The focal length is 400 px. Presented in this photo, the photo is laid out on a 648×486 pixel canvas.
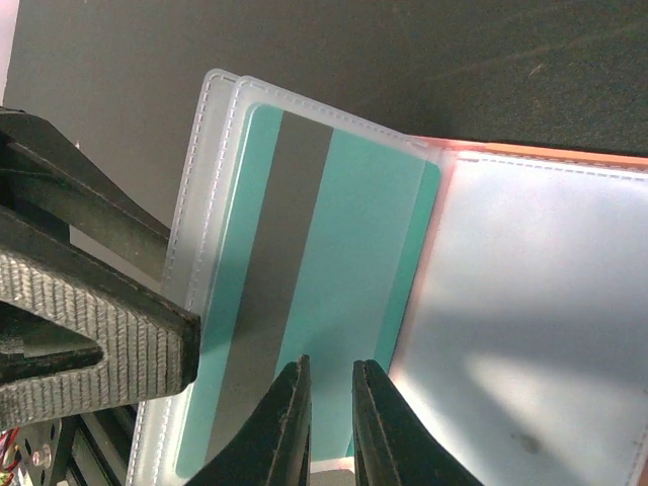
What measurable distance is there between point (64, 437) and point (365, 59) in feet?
0.93

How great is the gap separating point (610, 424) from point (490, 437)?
0.03 metres

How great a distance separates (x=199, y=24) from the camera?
0.20 m

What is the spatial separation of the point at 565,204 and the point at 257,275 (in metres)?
0.07

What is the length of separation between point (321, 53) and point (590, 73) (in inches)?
3.46

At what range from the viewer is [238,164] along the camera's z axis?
0.259 ft

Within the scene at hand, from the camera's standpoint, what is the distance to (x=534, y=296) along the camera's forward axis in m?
0.09

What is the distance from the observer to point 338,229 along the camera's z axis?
9.4cm

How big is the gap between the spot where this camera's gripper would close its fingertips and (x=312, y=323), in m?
0.01

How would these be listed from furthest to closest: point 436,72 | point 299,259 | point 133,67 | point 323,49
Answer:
1. point 133,67
2. point 323,49
3. point 436,72
4. point 299,259

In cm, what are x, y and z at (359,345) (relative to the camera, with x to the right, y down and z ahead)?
(1.1, 2.7, 10.7)

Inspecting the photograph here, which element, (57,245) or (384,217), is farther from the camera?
(384,217)

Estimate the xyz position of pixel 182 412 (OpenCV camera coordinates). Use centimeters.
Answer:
(-3.0, 3.7, 8.7)

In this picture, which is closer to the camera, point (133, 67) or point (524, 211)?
point (524, 211)

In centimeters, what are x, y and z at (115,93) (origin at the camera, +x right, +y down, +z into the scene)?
(-13.3, -9.8, 25.6)

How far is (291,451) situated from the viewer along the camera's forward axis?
0.203ft

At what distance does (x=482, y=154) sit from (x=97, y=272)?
3.63 inches

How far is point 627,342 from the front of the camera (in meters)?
0.08

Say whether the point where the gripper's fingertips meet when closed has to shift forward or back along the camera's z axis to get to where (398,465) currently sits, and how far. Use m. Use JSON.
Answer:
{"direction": "back", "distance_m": 0.042}

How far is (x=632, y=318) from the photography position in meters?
0.08

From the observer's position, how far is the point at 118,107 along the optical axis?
0.25 metres

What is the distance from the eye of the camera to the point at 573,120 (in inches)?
3.66

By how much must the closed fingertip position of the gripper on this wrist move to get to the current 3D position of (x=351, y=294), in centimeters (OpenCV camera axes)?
(0.5, -2.1, 0.5)

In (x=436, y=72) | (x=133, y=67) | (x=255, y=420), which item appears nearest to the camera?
(x=255, y=420)

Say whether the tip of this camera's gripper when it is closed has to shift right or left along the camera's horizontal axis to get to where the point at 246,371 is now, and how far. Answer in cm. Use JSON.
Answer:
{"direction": "left", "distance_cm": 2.0}

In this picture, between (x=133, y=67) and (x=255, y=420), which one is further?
(x=133, y=67)

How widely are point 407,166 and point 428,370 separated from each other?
0.05 m
